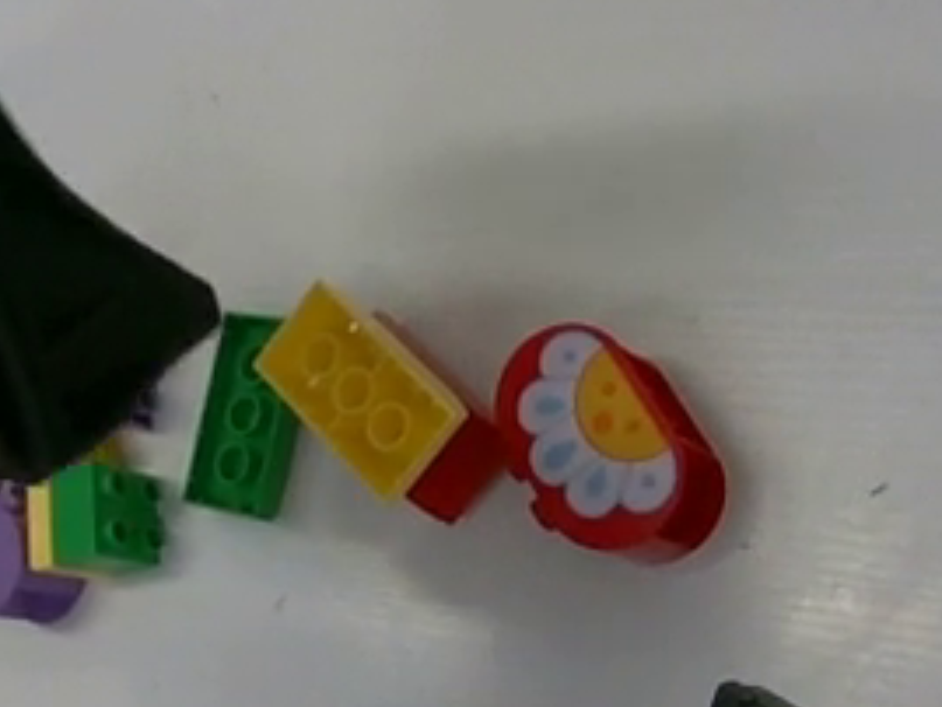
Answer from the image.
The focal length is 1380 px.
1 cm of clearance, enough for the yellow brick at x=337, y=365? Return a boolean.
False
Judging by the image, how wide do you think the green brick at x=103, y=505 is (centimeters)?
3.4 cm
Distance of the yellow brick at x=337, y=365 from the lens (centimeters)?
37.6 cm
